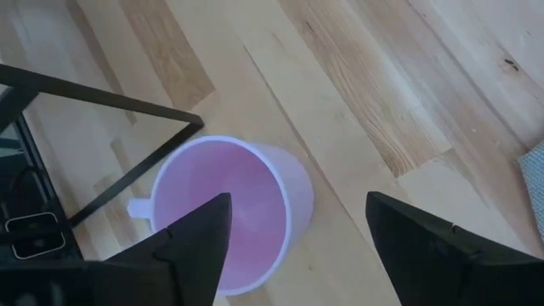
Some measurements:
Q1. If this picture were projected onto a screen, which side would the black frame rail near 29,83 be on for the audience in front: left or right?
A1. left

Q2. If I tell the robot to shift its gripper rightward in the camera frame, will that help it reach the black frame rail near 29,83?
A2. no

